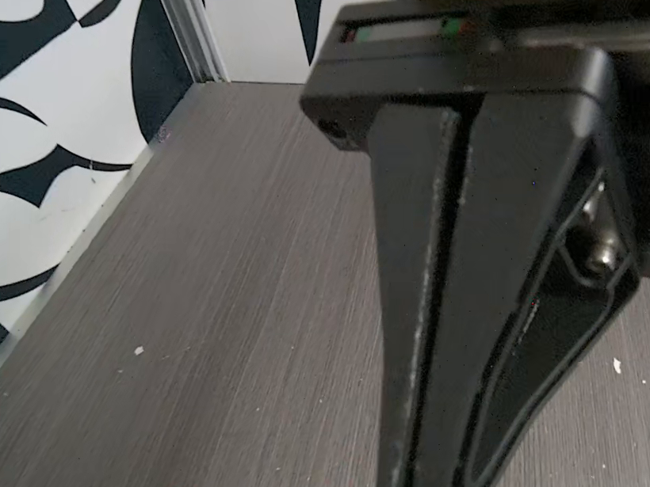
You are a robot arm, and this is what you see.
I want to know how far the surface at (591,245) is from the camera.
a) 4.2 inches
b) 2.0 inches
Answer: a
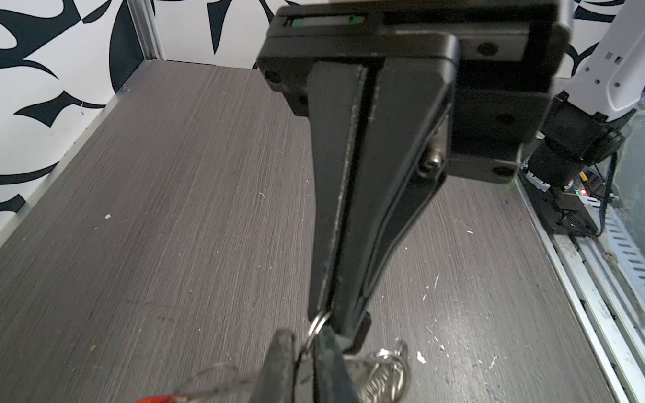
I want to know how far the surface at (484,148) is from the camera.
a) 0.5 inches
b) 1.1 inches
c) 2.4 inches
d) 5.1 inches
Answer: d
